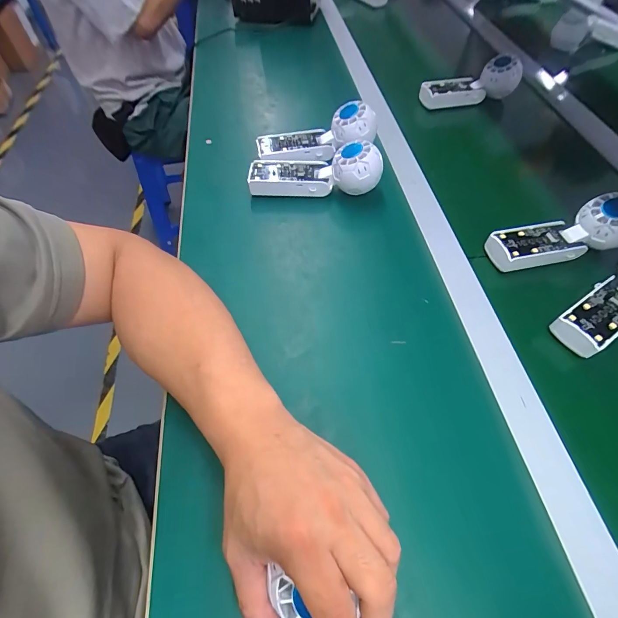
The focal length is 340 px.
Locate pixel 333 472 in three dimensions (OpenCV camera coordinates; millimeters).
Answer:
(15, 101, 212)

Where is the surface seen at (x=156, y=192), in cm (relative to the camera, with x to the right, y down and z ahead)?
(-56.9, -43.4, 127.6)

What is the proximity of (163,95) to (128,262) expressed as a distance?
0.821 m

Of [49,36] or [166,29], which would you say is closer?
[166,29]

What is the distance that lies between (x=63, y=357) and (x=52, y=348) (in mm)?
41

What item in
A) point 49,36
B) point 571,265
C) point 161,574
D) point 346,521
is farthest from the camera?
point 49,36

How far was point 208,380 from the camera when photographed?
9.77 inches

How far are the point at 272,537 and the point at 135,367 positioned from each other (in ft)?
3.449

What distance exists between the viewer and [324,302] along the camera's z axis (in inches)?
14.77

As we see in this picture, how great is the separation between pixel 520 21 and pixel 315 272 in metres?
1.261

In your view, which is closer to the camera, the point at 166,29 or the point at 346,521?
the point at 346,521

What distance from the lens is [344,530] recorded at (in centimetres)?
18.8

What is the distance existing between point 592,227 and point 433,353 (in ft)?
0.824

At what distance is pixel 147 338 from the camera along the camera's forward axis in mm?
282

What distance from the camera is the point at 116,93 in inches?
32.28

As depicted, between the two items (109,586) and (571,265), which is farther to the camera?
(571,265)

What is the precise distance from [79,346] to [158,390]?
291 millimetres

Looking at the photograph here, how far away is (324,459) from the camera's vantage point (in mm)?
218

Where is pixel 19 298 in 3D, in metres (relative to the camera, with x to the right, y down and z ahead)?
(-0.205, -0.007, 0.243)

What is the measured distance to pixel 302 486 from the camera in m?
0.199

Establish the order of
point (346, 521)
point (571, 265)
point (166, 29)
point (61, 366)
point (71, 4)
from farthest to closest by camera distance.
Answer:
1. point (61, 366)
2. point (166, 29)
3. point (71, 4)
4. point (571, 265)
5. point (346, 521)

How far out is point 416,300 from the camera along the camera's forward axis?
1.219 ft

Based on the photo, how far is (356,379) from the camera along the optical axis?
1.070ft
